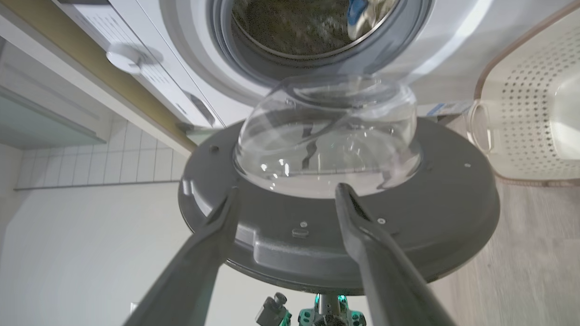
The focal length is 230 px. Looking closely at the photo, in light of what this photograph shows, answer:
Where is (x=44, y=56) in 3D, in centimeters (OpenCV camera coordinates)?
(-28.8, -12.5, 25.1)

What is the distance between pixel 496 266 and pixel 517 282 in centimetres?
8.4

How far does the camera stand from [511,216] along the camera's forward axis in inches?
22.34

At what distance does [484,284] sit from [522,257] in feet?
0.622

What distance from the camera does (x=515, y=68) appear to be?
39.9 centimetres

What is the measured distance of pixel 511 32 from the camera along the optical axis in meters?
0.335

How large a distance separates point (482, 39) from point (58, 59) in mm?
599

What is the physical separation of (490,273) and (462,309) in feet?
0.678

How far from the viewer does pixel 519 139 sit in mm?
433

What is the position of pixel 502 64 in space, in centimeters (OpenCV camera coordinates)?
(39.6, -18.4, 40.8)

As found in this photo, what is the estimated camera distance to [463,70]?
1.385 feet

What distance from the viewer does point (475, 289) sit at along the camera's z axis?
2.278 ft

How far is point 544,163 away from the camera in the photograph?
41.2 centimetres

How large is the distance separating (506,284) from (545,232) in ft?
0.660

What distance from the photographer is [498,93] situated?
438 mm

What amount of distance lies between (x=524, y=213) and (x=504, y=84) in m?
0.328

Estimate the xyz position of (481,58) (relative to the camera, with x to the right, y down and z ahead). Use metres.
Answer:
(0.344, -0.188, 0.397)

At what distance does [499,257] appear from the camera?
23.78 inches
